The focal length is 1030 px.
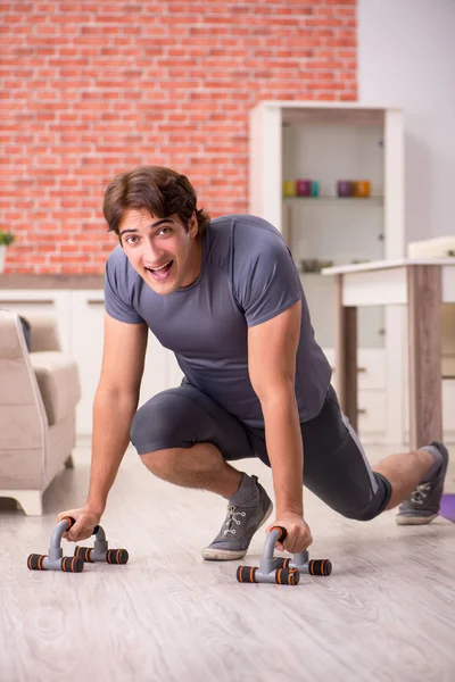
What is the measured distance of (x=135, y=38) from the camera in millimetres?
5852

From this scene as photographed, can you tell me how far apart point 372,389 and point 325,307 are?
1.78ft

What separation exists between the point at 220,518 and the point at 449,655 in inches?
60.1

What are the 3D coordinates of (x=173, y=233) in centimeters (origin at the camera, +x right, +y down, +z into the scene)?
(-11, -22, 216)

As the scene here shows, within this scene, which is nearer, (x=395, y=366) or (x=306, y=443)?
(x=306, y=443)

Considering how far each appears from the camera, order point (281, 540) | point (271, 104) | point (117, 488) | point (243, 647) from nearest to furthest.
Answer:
1. point (243, 647)
2. point (281, 540)
3. point (117, 488)
4. point (271, 104)

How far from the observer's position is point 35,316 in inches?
179

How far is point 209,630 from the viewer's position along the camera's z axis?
1.85 meters

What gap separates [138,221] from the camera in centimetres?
214

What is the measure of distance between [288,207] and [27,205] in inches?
58.3

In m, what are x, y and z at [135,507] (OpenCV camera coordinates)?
(-0.30, 0.54, 3.38)

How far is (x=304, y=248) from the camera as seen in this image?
5.63 meters

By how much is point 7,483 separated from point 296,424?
1.37 m

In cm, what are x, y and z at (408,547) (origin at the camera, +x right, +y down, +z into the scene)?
(46, 53, 263)

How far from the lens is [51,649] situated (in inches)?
68.2

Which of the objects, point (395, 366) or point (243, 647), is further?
point (395, 366)

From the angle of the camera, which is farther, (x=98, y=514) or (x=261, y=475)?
(x=261, y=475)

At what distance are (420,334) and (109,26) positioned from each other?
10.9 feet

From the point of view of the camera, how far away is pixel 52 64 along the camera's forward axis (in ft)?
19.1

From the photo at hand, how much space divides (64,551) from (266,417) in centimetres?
75

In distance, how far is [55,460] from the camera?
3.57 meters

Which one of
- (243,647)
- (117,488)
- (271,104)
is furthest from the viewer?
(271,104)

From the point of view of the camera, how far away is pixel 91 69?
19.2 feet
